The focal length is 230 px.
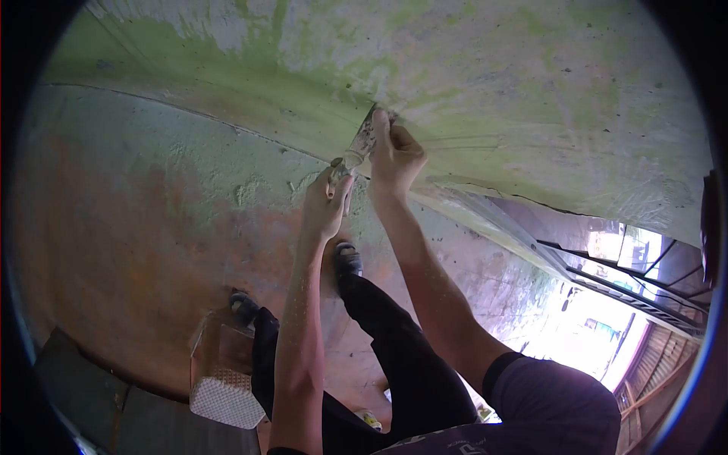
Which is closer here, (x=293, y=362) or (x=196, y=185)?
(x=293, y=362)

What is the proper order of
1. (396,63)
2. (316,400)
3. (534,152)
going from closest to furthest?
(396,63), (534,152), (316,400)

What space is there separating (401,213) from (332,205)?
0.370 ft

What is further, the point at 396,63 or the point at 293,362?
the point at 293,362

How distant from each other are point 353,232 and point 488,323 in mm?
1513

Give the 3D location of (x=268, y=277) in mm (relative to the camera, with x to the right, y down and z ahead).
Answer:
(-374, 189, 849)

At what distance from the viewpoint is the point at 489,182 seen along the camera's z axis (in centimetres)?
38.2

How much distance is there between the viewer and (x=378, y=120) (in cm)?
27.7

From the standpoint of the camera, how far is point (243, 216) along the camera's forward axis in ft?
2.540

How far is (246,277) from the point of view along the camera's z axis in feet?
2.684

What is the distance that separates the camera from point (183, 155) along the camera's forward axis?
24.60 inches

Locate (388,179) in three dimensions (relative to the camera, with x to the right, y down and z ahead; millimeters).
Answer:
(31, -63, 292)

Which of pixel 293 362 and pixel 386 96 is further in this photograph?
pixel 293 362

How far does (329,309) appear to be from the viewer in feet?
3.258

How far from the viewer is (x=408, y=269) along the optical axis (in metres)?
0.331

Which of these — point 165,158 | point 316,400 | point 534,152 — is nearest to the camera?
point 534,152

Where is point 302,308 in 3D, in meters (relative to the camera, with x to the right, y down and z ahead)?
(-0.090, 0.116, 0.318)

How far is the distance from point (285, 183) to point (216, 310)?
1.920 feet

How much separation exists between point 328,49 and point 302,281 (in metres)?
0.302

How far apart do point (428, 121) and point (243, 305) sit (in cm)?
88.3

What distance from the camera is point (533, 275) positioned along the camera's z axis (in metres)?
1.883

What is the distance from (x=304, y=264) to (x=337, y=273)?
620 mm

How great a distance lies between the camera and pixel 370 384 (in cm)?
123.0
